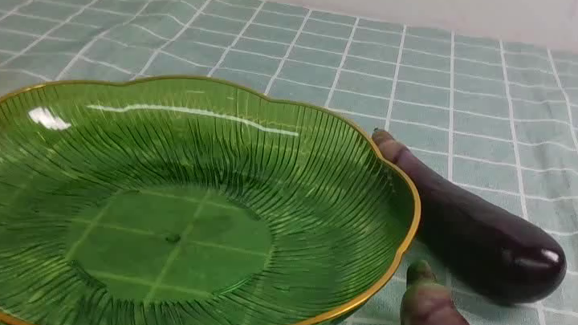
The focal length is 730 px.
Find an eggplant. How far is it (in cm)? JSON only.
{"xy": [498, 251], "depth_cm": 36.1}
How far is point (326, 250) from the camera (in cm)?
38.9
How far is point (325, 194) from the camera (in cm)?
42.7
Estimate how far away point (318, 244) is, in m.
0.395
